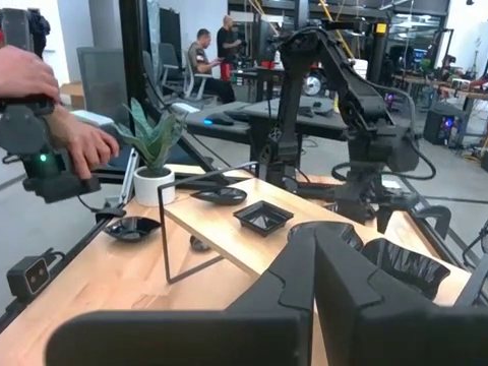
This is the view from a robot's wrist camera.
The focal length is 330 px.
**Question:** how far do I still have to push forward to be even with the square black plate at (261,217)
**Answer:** I'd say 0.318 m.

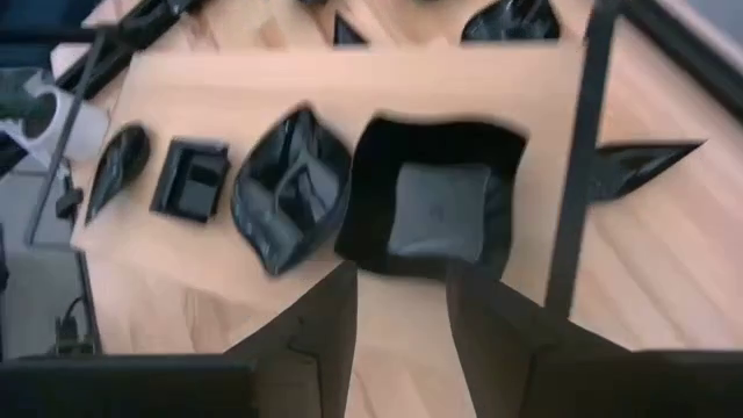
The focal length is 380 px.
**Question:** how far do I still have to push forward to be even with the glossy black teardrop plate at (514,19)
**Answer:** I'd say 0.308 m.

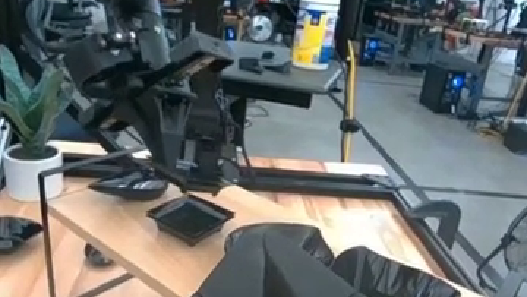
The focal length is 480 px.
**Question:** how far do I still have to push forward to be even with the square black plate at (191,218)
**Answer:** I'd say 0.314 m.

